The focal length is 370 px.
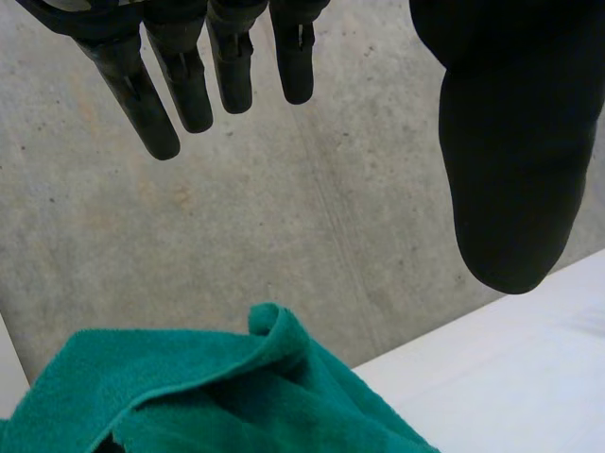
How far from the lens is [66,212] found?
603 mm

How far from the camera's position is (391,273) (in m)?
0.730

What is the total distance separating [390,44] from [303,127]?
255mm

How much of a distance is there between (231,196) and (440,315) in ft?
1.566

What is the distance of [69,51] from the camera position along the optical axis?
61.0 centimetres

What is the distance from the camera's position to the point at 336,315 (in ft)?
2.305

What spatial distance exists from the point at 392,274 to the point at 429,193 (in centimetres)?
18.1

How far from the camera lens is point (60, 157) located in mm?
603

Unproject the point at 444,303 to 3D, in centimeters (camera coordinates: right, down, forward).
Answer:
(28.8, 15.1, 75.5)

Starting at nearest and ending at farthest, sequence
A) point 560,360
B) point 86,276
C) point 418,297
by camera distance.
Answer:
1. point 560,360
2. point 86,276
3. point 418,297

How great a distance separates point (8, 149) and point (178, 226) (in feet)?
0.940

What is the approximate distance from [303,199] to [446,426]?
1.384ft

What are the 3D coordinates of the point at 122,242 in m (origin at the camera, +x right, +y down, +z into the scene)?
(-0.304, 0.021, 0.622)

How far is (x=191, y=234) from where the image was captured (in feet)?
2.123

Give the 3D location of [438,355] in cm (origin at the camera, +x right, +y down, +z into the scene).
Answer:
(23.3, 21.7, 63.8)

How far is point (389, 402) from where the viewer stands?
1.793 feet

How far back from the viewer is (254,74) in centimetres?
67.7

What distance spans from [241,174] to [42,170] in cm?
32.1

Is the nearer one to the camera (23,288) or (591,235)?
(23,288)

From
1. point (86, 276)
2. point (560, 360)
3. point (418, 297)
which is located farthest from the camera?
point (418, 297)

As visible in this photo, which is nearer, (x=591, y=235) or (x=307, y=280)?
(x=307, y=280)

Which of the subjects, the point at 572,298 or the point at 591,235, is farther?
the point at 591,235

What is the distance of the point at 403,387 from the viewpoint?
0.576m
